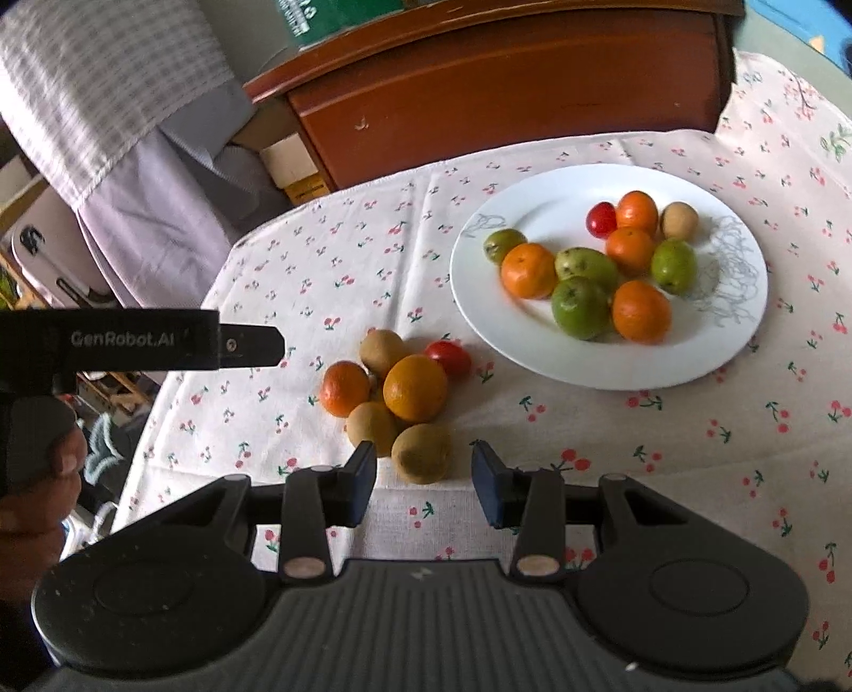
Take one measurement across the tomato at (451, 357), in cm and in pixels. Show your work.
Real span ≈ 2.5 cm
Opposite edges: (434, 341), (469, 374)
Span in the image = √((469 − 434)² + (374 − 341)²) = 48 px
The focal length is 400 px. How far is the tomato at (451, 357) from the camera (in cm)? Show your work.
Depth = focal length × real span / span in the image = 400 × 2.5 / 48 = 20.8 cm
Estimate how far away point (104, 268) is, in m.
0.518
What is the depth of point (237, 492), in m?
0.078
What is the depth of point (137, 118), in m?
0.375
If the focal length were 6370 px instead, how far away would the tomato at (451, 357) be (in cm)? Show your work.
Depth = focal length × real span / span in the image = 6370 × 2.5 / 48 = 331.8 cm
